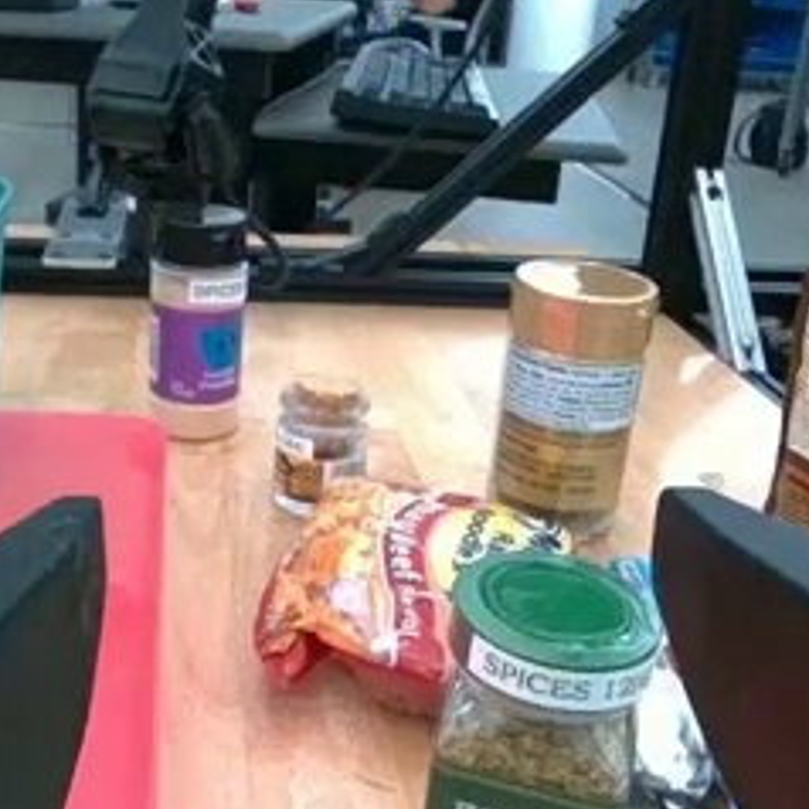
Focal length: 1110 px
<question>To move the spice jar @ (552, 627) onto the spot of the purple label @ (188, 334) by the shortest path, which way does it go in the image, left or right?</question>
<answer>left</answer>
<question>Looking through the camera, which side of the spice jar @ (552, 627) does the purple label @ (188, 334) not sit on, right or left?</question>
<answer>right</answer>
<question>Does the spice jar @ (552, 627) fail to be nearer the camera than the purple label @ (188, 334)?</question>
<answer>no</answer>
